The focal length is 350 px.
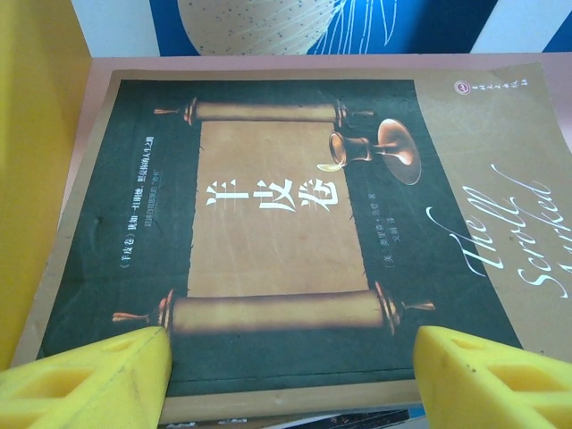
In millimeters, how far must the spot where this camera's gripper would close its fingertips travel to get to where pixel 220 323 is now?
23

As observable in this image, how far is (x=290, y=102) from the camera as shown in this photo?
16.4 centimetres

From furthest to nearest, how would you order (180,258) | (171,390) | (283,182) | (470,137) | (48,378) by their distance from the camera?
1. (470,137)
2. (283,182)
3. (180,258)
4. (171,390)
5. (48,378)

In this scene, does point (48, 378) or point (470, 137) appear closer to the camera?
point (48, 378)

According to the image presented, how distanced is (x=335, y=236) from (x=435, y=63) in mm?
165

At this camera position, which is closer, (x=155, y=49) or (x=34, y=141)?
(x=34, y=141)

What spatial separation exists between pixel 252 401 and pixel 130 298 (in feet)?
0.154

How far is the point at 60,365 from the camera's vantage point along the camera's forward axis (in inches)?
2.81

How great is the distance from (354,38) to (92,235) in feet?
1.374

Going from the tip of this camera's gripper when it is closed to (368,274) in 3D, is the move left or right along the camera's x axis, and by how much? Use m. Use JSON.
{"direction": "right", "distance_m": 0.026}

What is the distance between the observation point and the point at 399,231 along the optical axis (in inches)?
5.02

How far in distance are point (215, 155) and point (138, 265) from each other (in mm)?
53

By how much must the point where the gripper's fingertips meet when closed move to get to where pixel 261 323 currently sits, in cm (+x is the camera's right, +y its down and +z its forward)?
(-0.9, -0.3, 1.0)

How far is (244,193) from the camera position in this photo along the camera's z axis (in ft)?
0.431

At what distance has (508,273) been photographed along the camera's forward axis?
125 mm

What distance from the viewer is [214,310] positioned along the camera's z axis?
0.341 ft

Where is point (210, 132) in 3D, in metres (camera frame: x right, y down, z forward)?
(-0.032, -0.034, 0.149)

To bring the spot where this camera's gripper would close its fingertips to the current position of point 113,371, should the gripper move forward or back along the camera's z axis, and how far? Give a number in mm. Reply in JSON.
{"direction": "back", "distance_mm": 25}

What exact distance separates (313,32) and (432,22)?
156 millimetres

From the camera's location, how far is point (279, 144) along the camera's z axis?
0.149m

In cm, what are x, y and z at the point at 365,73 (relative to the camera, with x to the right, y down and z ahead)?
(4.1, -7.2, 18.1)

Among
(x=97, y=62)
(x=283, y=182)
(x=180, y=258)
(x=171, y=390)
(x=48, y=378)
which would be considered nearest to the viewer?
(x=48, y=378)

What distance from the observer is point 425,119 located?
16.7 centimetres

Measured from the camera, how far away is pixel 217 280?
0.110 metres

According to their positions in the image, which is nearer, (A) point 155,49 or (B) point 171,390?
(B) point 171,390

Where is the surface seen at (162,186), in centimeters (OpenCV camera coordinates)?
(-4.6, -1.0, 13.0)

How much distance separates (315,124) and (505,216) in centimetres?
8.7
